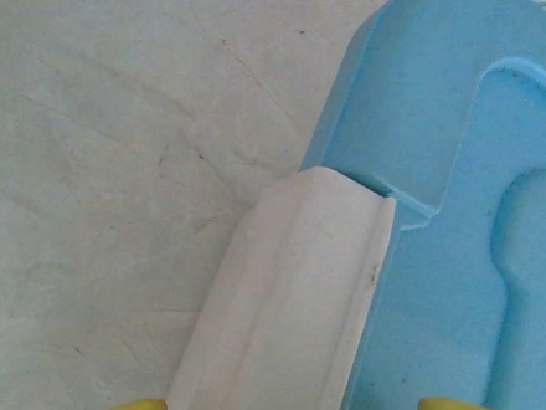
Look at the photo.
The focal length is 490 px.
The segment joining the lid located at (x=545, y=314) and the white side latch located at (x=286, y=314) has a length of 8 cm.
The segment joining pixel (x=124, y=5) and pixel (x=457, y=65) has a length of 22 cm.
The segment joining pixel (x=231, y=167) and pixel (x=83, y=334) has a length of 12 cm.
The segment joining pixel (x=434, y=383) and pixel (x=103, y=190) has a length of 19 cm.
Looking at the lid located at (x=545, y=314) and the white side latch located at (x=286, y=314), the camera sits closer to the white side latch.
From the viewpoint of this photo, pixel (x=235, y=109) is 29 cm away.
